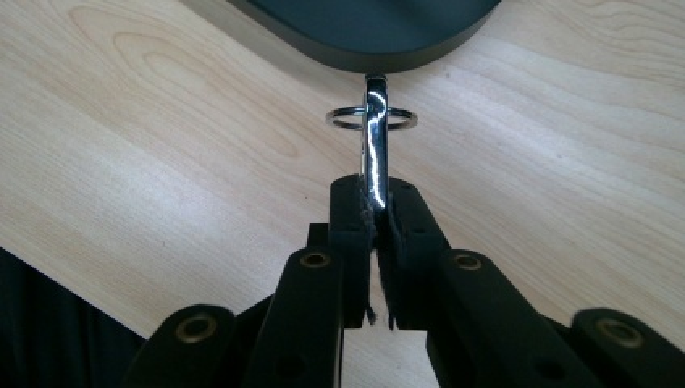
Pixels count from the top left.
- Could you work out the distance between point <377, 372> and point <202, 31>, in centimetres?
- 21.4 cm
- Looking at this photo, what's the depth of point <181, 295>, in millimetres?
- 198 mm
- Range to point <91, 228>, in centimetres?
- 20.1 cm
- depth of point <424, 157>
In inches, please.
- 7.5 in
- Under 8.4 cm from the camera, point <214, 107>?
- No
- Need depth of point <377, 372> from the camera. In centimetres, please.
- 19.4 cm
